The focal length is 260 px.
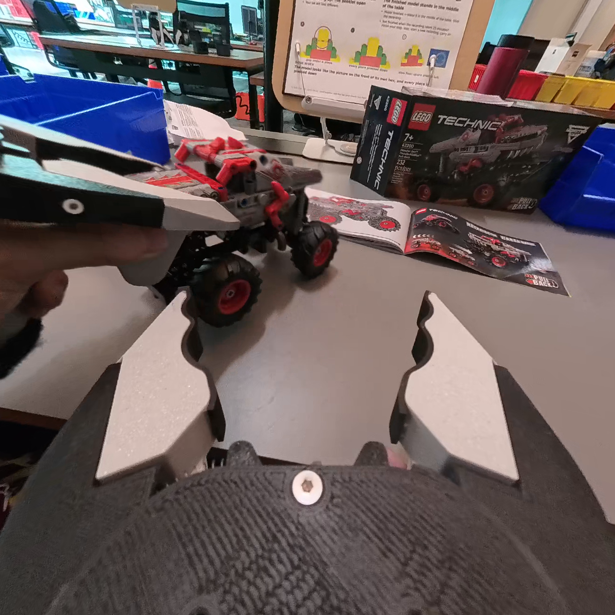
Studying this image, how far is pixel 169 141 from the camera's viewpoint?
0.54 meters

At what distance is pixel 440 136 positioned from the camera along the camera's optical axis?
38.3 centimetres

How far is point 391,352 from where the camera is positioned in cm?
22.5

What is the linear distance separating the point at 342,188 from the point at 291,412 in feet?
1.35

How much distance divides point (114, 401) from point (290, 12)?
643 mm

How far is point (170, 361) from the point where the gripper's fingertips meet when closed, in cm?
8.8

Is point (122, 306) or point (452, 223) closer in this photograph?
point (122, 306)

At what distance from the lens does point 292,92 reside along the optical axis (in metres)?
0.47

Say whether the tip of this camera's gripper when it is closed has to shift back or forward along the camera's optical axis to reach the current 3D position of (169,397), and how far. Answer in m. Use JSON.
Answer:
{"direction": "back", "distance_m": 0.082}

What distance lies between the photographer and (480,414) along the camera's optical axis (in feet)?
0.22

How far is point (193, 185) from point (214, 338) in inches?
4.63

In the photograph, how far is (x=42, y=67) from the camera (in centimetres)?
389.4

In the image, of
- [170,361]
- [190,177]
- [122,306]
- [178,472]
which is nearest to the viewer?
[178,472]

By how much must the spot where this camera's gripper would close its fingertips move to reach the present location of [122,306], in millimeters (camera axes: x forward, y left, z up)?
(82, 168, -13)

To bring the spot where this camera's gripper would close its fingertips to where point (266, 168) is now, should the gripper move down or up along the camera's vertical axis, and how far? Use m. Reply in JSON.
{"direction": "up", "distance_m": 0.088}

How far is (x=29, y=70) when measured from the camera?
3.71m

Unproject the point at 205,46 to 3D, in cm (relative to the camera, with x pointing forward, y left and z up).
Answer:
(143.4, 56.9, 144.8)

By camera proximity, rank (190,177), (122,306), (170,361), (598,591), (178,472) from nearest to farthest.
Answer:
(598,591) → (178,472) → (170,361) → (190,177) → (122,306)

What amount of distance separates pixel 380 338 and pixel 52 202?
0.729 feet

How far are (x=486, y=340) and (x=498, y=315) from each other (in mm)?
46

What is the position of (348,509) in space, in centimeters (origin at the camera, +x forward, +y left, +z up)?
(4.7, -0.7, -3.6)

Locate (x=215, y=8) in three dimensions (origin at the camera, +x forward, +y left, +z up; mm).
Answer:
(1882, 669, 2178)

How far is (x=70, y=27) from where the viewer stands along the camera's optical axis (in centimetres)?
292.0

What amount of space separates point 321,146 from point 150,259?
60.5 centimetres

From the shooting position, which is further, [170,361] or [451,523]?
[170,361]

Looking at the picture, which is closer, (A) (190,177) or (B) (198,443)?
(B) (198,443)

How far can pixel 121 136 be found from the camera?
35.4 cm
